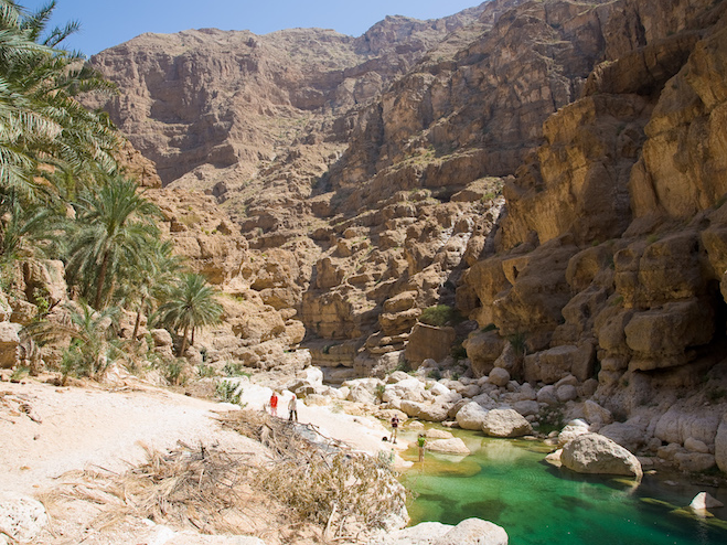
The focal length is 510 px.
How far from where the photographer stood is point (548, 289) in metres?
30.7

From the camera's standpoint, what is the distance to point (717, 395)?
1711cm

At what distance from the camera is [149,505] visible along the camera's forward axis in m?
7.19

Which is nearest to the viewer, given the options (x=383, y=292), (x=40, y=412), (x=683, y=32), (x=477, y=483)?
(x=40, y=412)

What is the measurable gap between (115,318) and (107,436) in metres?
9.00

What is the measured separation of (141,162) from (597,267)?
2981 cm

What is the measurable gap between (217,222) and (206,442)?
30.5 metres

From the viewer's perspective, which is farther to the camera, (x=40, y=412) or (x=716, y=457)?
(x=716, y=457)

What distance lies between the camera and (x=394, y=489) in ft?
33.8

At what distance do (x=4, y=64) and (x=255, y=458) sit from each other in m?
8.36

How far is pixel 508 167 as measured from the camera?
203 feet

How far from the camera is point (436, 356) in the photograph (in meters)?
39.6

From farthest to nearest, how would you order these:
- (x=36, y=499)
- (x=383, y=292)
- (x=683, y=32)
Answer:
(x=383, y=292)
(x=683, y=32)
(x=36, y=499)

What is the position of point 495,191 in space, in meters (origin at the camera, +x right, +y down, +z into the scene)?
(14.56, -8.95, 57.20)

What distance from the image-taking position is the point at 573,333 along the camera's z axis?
27182 millimetres

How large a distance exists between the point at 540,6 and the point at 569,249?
62424 millimetres

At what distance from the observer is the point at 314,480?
8.90m

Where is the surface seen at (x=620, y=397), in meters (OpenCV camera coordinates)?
(10.00, 4.88, 20.41)

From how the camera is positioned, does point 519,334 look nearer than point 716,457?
No

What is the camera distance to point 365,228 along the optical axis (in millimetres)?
63820

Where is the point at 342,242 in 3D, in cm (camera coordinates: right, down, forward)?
(-253, -360, 6084)

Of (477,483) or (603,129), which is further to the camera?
(603,129)

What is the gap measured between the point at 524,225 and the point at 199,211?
80.2 feet
